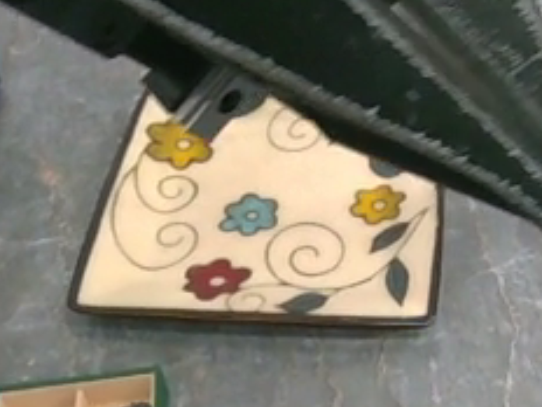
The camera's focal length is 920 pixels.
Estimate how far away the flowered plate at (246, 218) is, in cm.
57.3
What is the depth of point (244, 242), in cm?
56.1
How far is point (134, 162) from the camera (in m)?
0.600
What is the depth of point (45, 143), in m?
0.642
